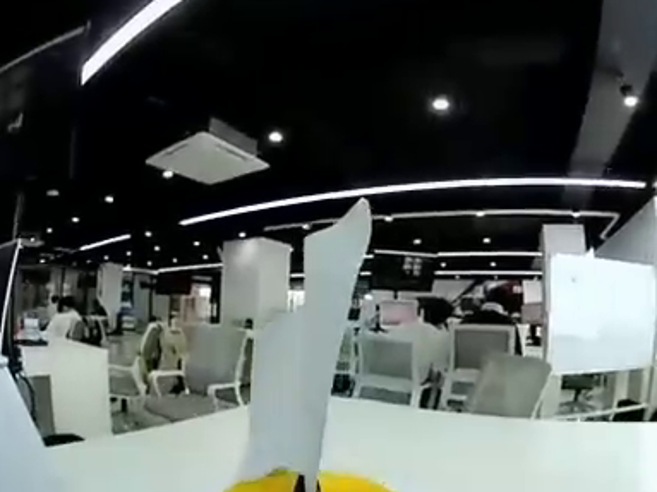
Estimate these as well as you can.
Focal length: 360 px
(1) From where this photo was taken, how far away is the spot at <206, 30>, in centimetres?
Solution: ~203.1cm.
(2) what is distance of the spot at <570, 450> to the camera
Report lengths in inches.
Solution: ~21.1in.
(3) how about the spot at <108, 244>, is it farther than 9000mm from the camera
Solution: No.
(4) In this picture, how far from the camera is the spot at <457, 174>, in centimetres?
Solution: ~407.8cm.
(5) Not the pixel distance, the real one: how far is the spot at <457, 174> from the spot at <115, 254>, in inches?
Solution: ~192.9in.
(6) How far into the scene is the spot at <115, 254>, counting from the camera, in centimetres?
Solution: ~483.9cm.
